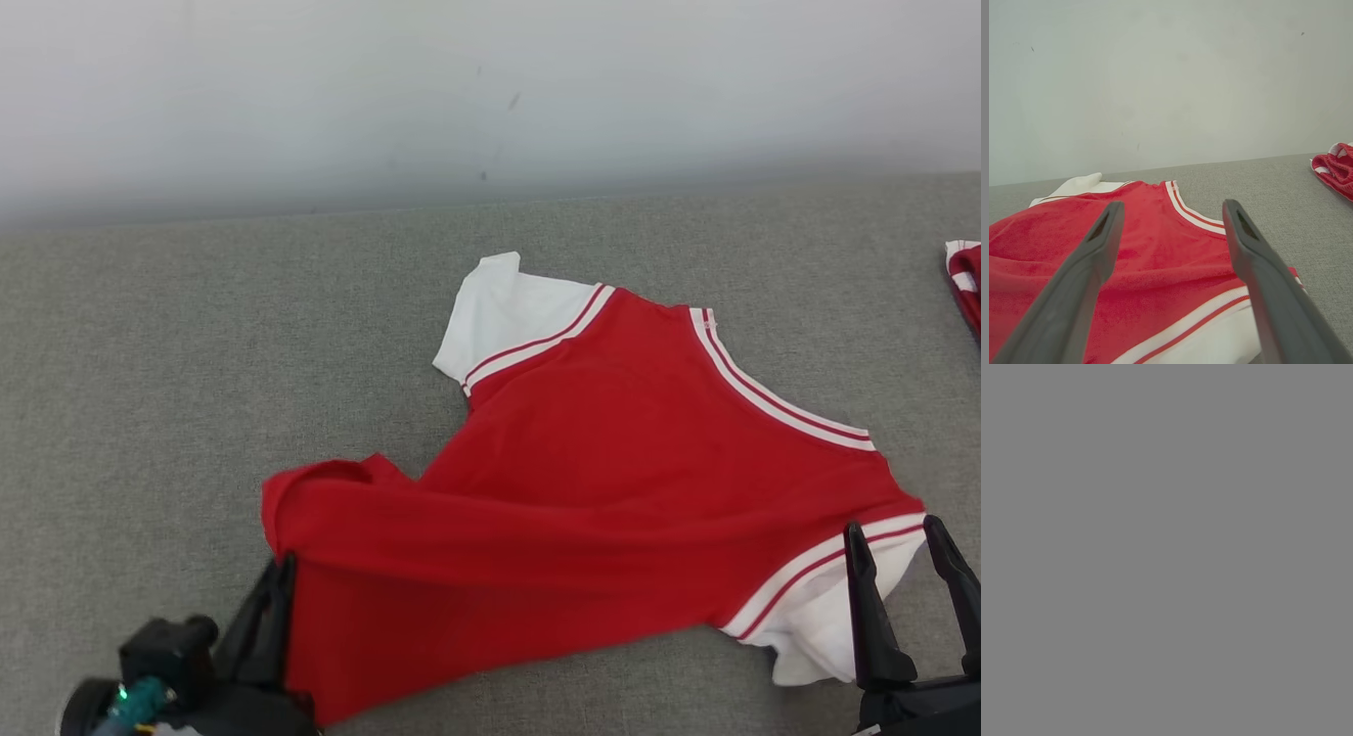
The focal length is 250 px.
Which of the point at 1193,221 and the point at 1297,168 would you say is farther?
the point at 1297,168

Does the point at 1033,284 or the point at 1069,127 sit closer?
the point at 1033,284

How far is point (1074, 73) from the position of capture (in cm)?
57.6

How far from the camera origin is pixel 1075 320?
65 millimetres

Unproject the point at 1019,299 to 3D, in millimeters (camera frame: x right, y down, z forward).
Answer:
(-132, 103, 209)

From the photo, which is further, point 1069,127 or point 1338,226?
point 1069,127

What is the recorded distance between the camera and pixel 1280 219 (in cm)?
28.1

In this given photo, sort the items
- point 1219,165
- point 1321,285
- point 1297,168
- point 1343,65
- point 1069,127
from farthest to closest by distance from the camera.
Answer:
1. point 1069,127
2. point 1343,65
3. point 1219,165
4. point 1297,168
5. point 1321,285

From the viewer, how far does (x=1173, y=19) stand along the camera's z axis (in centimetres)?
51.9

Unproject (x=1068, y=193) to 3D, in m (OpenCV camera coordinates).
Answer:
(-0.159, 0.017, 0.388)

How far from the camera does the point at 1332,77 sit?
0.531 metres

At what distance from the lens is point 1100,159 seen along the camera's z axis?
2.145ft

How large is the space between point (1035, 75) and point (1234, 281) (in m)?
0.620

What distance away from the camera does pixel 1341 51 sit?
1.674ft

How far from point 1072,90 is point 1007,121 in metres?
0.192

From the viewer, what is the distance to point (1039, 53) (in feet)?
1.856

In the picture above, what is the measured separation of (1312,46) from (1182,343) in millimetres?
601

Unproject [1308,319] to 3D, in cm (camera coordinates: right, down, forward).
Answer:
(3.5, 3.5, 5.8)

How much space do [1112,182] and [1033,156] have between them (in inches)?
13.64

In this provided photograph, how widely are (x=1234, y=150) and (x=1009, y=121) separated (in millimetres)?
565

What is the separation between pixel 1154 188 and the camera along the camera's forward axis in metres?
0.374

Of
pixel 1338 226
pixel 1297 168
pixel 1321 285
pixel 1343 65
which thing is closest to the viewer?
pixel 1321 285

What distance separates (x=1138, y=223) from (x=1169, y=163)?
1.182 ft
